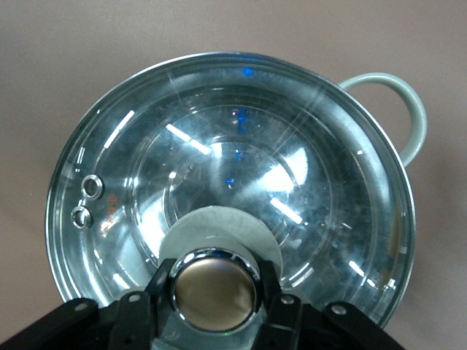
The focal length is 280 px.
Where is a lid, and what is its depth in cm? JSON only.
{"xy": [249, 133], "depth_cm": 20.4}
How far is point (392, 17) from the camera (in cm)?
27.9
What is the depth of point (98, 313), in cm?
11.0
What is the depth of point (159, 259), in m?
0.155
